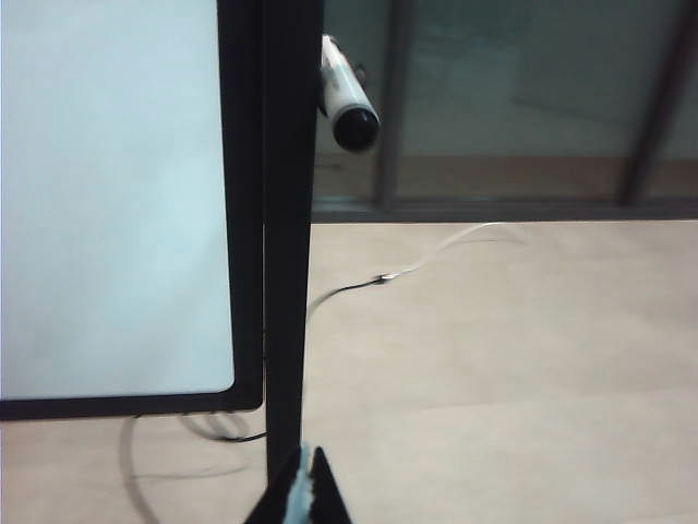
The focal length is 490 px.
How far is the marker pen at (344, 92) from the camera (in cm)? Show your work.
Real size ≈ 1.7 cm
Edge pixels: (318, 106), (361, 84)
Size in the image = √((361 - 318)² + (106 - 84)²) = 48 px
Distance = focal length × real size / size in the image = 490 × 1.7 / 48 = 17.4 cm
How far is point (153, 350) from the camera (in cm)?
25.7
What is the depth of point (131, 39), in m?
0.179
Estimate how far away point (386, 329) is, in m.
1.434
